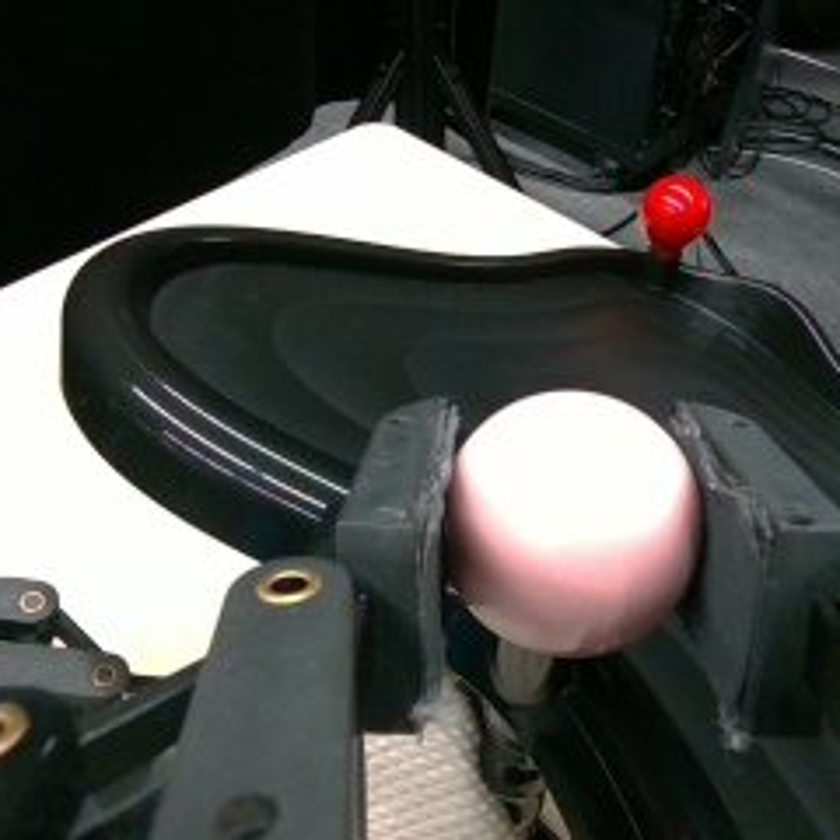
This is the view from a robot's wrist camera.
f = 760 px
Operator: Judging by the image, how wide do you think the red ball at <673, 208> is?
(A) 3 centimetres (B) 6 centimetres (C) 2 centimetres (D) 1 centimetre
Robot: A
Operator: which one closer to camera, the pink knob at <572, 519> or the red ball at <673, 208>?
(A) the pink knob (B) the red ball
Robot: A
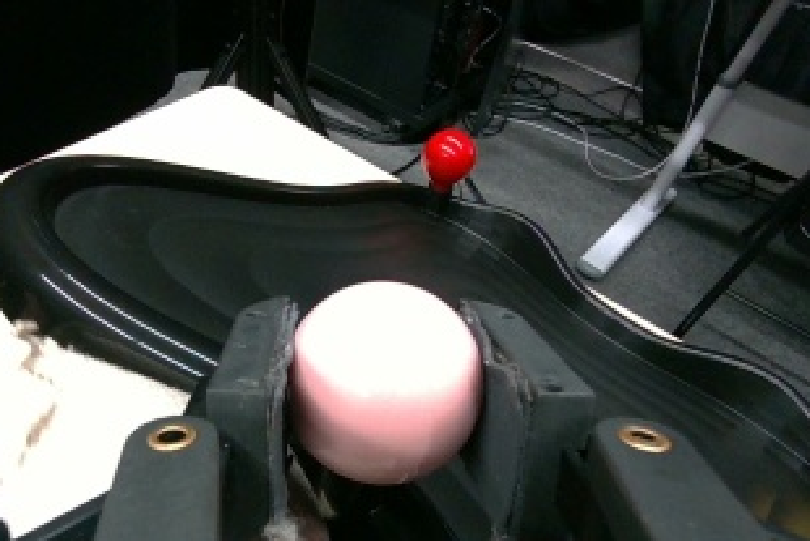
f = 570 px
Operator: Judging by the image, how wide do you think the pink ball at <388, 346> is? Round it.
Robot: 3 centimetres
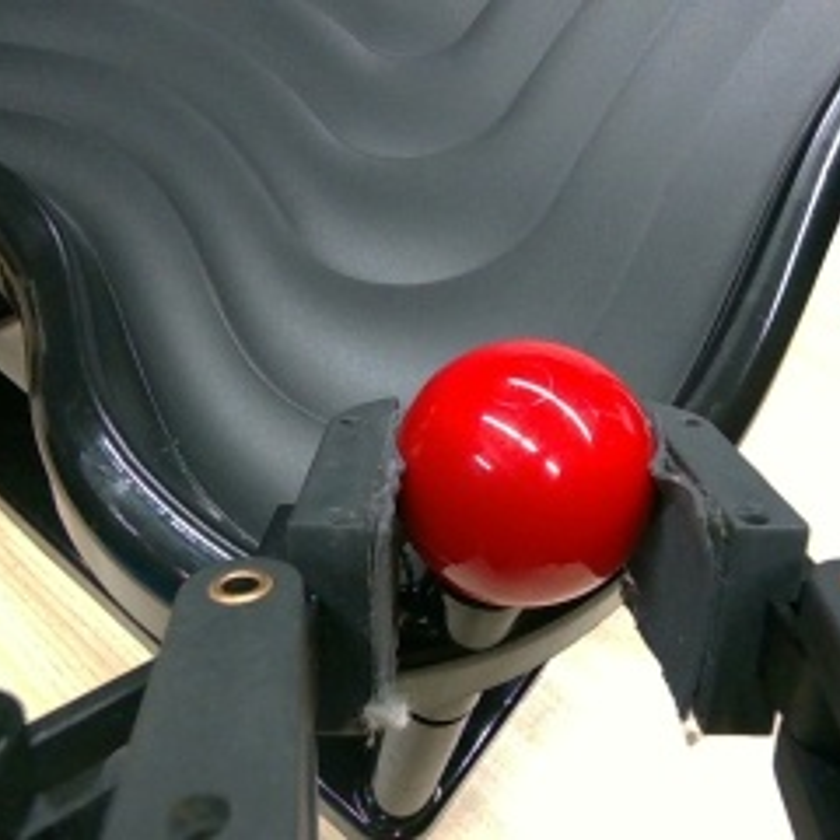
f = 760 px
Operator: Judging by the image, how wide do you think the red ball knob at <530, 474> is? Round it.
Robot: 3 centimetres
